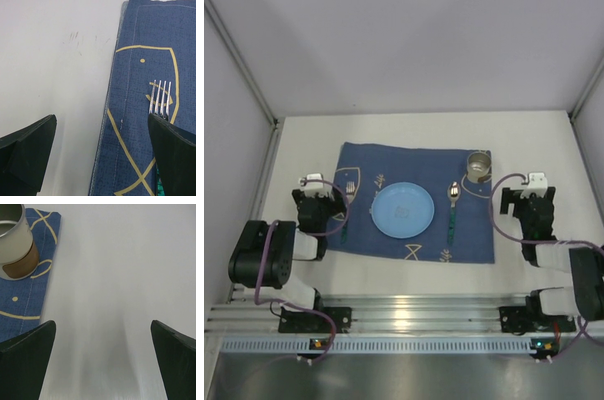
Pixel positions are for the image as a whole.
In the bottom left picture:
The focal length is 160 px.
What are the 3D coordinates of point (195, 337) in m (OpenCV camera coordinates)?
(0.138, 0.050, 0.216)

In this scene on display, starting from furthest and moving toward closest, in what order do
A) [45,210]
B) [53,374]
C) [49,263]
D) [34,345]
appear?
[45,210]
[49,263]
[53,374]
[34,345]

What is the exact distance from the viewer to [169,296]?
0.240m

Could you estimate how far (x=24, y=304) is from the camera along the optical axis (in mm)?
218

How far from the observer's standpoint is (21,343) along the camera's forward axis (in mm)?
95

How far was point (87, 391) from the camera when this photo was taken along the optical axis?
0.591 feet

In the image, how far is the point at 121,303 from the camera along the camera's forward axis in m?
0.229

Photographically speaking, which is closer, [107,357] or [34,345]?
[34,345]

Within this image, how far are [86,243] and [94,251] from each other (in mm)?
22

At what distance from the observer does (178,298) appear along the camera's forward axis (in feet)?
0.788

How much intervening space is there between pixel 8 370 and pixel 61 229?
0.839 ft

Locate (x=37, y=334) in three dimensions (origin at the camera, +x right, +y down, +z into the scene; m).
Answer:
(-0.042, 0.023, 0.113)

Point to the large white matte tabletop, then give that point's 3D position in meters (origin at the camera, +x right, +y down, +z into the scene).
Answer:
(139, 265), at (0.069, -0.060, 0.261)

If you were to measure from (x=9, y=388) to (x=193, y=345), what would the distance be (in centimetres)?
10.0

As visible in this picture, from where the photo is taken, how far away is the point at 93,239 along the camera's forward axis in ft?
0.909

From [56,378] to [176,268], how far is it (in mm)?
246

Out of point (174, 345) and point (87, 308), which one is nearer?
point (174, 345)

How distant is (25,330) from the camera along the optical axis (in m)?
0.203
